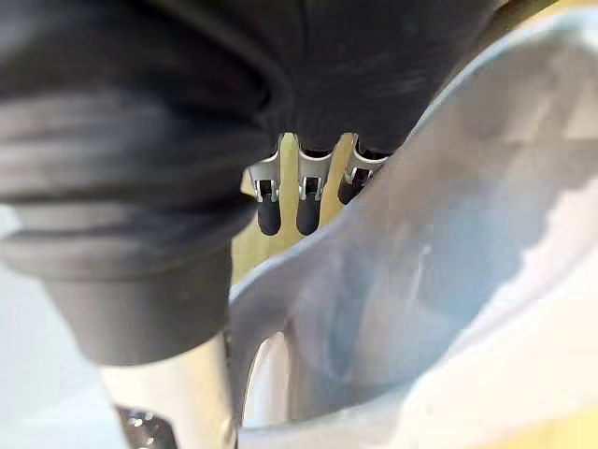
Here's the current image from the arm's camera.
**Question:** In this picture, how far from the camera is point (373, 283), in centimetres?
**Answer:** roughly 14.9 centimetres

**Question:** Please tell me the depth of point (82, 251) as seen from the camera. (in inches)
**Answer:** roughly 1.8 inches

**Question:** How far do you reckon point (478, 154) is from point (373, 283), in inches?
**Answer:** roughly 3.0 inches

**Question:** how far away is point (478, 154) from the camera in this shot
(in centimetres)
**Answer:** roughly 12.5 centimetres

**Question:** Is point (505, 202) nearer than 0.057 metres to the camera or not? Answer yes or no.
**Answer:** no

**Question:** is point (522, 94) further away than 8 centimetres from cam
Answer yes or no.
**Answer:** yes

